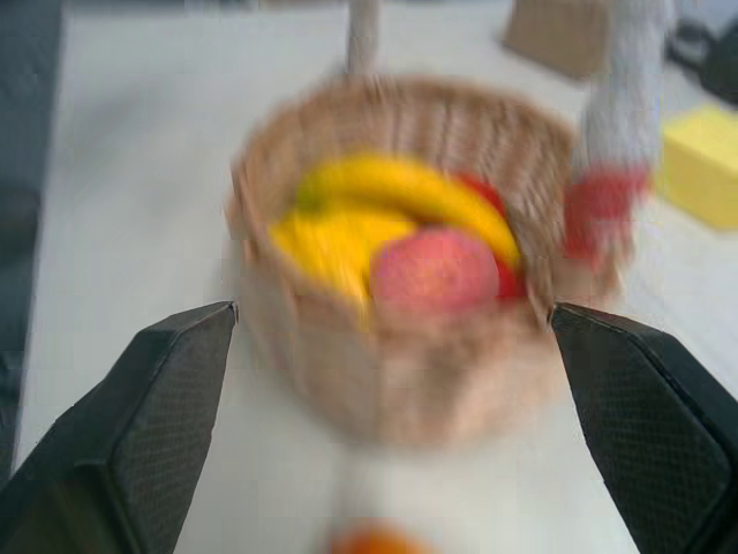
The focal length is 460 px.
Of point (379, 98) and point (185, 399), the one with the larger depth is point (379, 98).
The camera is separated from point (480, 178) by 0.309 meters.
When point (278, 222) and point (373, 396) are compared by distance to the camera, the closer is point (373, 396).
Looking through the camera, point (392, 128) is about 0.304 meters away.
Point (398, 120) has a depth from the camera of 0.300 meters.
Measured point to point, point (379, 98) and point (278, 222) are 0.106 meters apart.
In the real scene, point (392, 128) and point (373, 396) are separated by 0.186 meters, point to point.
